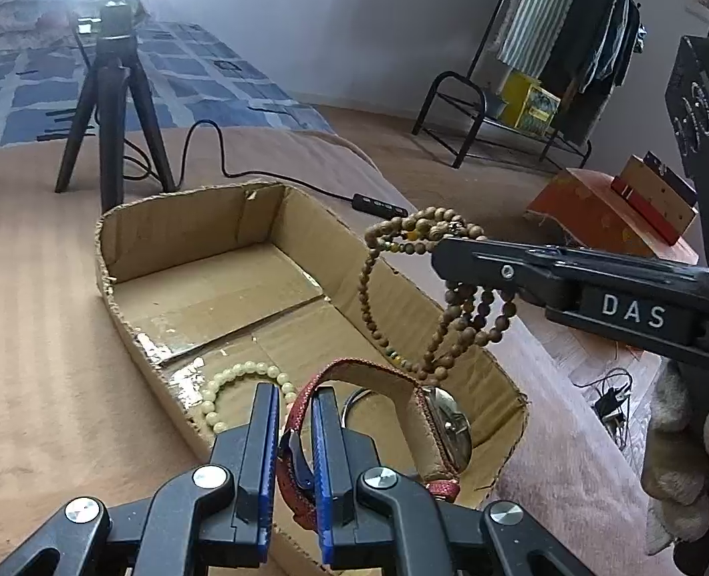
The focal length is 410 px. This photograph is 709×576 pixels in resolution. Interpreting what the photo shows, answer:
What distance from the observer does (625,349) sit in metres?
1.228

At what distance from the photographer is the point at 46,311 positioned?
225 millimetres

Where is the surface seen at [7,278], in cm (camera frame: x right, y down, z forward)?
(-25.5, -0.9, 22.7)

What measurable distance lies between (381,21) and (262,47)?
0.605 m

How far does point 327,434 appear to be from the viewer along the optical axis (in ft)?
0.321

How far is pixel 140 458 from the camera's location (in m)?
0.188

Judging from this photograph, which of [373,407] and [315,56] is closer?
[373,407]

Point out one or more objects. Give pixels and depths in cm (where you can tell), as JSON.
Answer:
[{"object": "ring light tripod", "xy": [109, 117]}, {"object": "pale bead bracelet", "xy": [222, 389]}, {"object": "watch", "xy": [447, 429]}, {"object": "open cardboard box", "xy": [130, 299], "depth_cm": 25.5}, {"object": "beads", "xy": [423, 232], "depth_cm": 18.7}]

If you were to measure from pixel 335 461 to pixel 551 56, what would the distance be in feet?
8.004

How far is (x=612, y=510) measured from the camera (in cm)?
28.2

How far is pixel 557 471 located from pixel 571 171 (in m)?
1.519

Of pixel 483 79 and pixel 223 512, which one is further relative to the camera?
pixel 483 79

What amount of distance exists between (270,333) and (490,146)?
2441 millimetres

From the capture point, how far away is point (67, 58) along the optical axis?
627 millimetres

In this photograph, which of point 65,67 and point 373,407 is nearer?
point 373,407

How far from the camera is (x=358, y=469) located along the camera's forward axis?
8.6cm

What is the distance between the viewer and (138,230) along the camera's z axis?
25.3 cm

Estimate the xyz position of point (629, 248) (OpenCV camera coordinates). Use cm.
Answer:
(105.2, -15.0, 131.0)
